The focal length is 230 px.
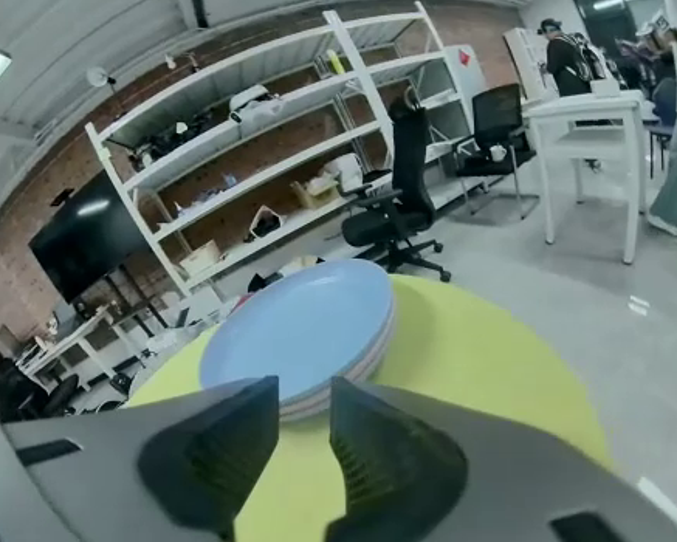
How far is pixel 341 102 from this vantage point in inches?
79.03

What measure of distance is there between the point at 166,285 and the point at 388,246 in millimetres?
2170

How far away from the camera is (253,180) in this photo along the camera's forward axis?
146.2 centimetres

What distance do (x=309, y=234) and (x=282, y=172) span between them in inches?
26.39

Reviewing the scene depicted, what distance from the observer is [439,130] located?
2.345 metres

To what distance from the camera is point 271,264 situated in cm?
230.2

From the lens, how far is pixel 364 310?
0.291 meters

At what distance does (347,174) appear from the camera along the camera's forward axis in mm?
1706

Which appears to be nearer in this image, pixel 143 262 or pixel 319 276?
pixel 319 276

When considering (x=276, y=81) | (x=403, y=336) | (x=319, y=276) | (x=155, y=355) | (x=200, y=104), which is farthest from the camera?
(x=276, y=81)

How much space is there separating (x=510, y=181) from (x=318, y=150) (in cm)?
209.5

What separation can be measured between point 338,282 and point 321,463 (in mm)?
244

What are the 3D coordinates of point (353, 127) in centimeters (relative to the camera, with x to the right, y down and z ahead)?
(18.3, -142.4, 212.0)

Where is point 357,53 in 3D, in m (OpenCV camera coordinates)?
(0.193, -1.656, 1.405)

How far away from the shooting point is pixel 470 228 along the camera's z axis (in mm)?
1802

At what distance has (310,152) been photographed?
1541 mm

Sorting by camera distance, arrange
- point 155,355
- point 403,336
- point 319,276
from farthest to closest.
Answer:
1. point 155,355
2. point 319,276
3. point 403,336

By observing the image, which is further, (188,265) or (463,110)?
(463,110)

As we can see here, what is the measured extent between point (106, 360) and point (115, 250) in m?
1.659

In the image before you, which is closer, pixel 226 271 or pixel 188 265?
pixel 188 265

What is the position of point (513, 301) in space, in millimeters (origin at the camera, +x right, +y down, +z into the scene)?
(883, 153, 1057)

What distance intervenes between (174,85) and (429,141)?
2513 mm

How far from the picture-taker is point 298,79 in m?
1.852
